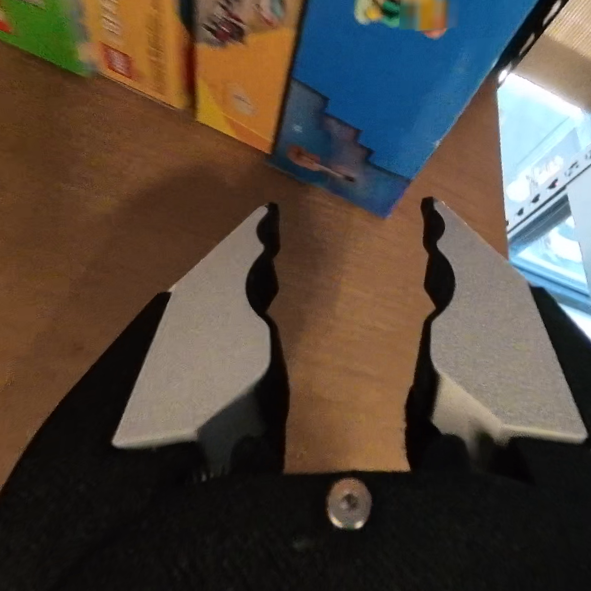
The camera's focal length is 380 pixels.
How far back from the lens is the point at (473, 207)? 24.2 cm
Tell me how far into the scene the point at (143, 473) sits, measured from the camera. 6.6 cm
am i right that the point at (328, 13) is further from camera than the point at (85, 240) No
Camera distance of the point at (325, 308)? 19.0 cm
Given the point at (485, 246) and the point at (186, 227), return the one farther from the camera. The point at (186, 227)
